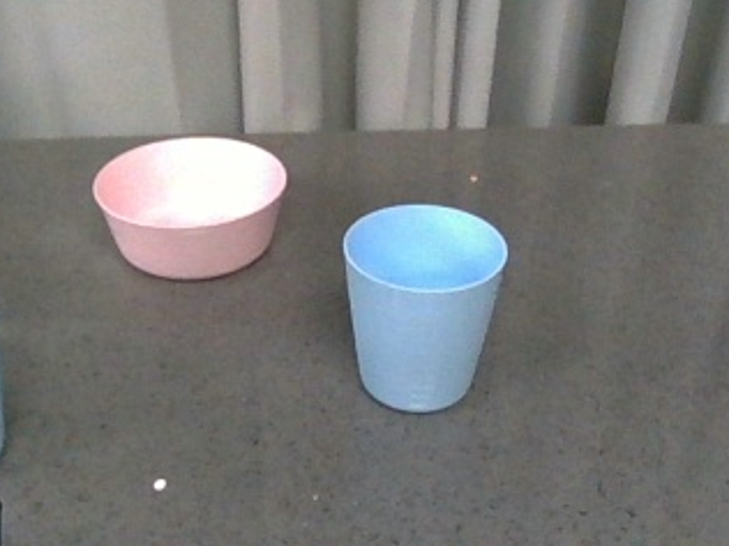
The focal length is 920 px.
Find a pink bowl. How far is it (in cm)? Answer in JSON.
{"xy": [190, 206], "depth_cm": 62.9}
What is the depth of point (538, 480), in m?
0.420
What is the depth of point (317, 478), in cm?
42.2
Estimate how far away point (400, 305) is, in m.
0.413
